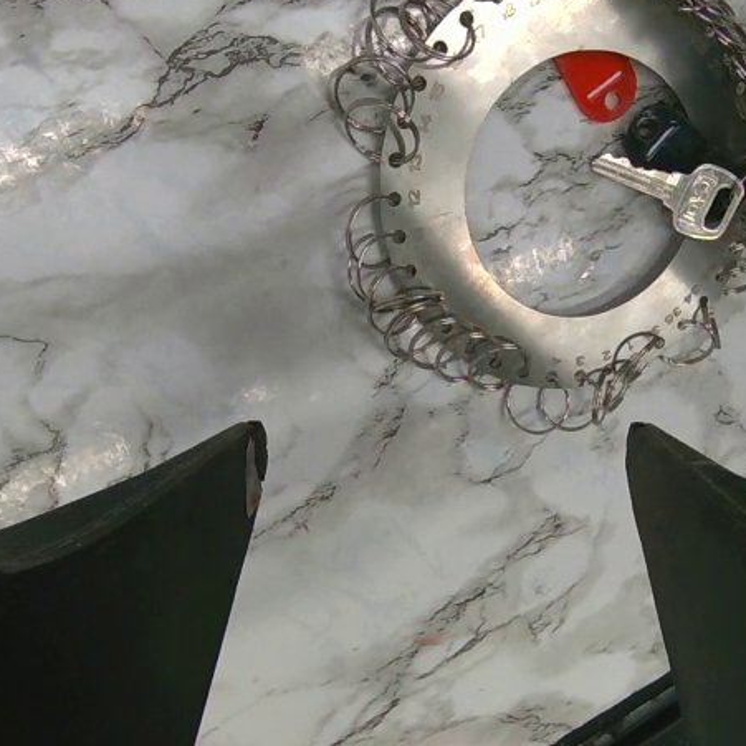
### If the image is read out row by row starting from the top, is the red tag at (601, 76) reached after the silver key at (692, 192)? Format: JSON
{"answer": "no"}

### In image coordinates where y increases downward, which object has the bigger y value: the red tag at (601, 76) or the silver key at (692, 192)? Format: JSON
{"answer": "the silver key"}

